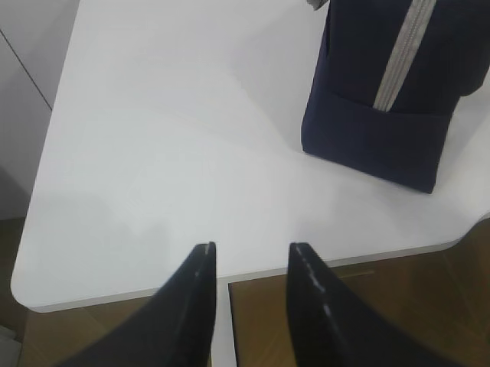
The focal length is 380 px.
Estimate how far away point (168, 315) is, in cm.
7.7
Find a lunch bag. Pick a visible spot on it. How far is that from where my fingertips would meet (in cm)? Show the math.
Where the fingertips would meet: at (252, 270), depth ≈ 12.0 cm
Lunch bag: at (383, 100), depth ≈ 30.8 cm
Forward = object depth − fingertip depth = 30.8 − 12.0 = 18.8 cm
Right of the fingertips ≈ 11.0 cm
Down from the fingertips ≈ -8.9 cm
Straight-line distance = √(forward² + right² + down²) = √(18.8² + 11.0² + (-8.9)²) = 23.5 cm
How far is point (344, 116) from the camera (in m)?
0.342
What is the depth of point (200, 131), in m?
0.449
